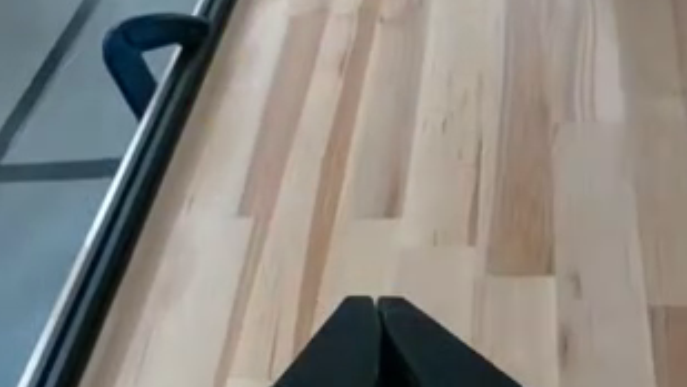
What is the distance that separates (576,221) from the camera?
41.5 centimetres

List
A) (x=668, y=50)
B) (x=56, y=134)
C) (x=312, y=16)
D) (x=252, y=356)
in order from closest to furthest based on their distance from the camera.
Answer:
(x=252, y=356) < (x=668, y=50) < (x=312, y=16) < (x=56, y=134)

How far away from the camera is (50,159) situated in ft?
6.471

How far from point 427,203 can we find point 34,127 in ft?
6.290

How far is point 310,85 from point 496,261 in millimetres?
221

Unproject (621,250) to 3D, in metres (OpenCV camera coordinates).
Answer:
(0.151, 0.031, 0.396)

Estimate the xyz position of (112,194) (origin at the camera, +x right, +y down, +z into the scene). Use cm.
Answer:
(-16.6, 0.1, 51.1)

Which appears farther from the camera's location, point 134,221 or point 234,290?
point 134,221

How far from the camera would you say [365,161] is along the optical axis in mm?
490

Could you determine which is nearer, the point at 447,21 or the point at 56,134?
the point at 447,21

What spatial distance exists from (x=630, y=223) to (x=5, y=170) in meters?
1.941

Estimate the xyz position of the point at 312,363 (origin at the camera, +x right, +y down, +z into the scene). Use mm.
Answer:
(-4, 19, 81)

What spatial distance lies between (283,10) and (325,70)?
10.5cm

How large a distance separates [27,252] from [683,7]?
1615 millimetres

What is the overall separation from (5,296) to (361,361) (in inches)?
69.98

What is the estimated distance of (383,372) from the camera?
0.085 m

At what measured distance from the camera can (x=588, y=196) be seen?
42.4 cm

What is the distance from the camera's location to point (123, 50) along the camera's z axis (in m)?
0.601

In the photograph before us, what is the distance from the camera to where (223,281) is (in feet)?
1.487

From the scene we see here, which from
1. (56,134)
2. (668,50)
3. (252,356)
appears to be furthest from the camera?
(56,134)

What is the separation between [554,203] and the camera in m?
0.428

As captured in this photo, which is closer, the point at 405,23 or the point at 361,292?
the point at 361,292

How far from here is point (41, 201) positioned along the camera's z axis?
1.859 metres
